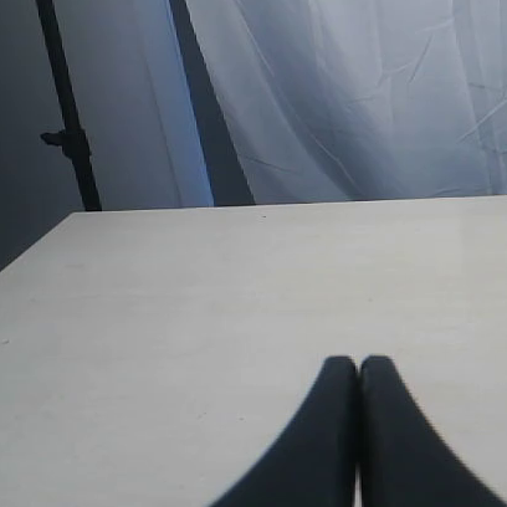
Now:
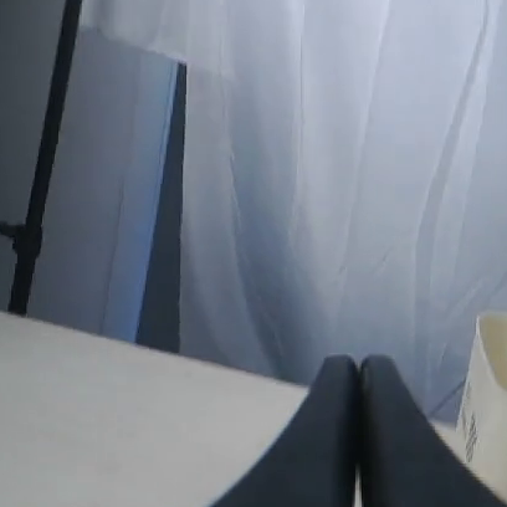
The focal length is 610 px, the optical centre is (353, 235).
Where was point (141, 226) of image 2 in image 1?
[177, 102]
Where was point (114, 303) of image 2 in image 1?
[183, 184]
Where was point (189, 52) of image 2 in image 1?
out of view
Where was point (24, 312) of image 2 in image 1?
[100, 208]
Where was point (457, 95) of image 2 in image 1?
out of view
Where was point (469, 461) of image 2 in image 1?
out of view
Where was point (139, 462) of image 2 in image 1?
[242, 301]
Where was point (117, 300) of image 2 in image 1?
[184, 180]
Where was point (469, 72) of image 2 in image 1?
out of view
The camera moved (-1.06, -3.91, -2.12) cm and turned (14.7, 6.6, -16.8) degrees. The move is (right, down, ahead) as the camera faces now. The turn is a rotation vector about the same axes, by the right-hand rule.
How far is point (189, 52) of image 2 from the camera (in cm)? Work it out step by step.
Same point in image 1: out of view, so can't triangulate
Depth by eye ≈ 87.7 cm
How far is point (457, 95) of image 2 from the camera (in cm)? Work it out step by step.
Same point in image 1: out of view, so can't triangulate
Depth by eye ≈ 78.1 cm
